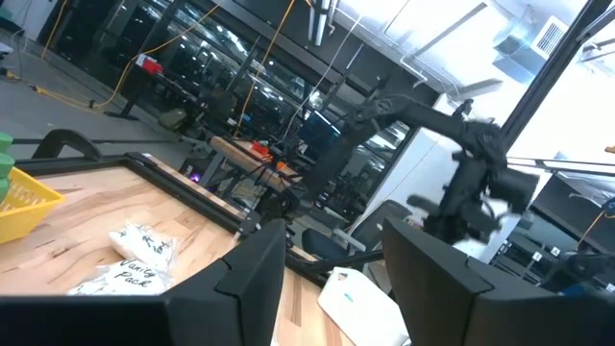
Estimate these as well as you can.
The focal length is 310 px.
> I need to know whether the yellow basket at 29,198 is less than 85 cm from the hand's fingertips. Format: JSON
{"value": true}
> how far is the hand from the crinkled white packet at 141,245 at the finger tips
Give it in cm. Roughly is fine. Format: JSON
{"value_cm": 40}
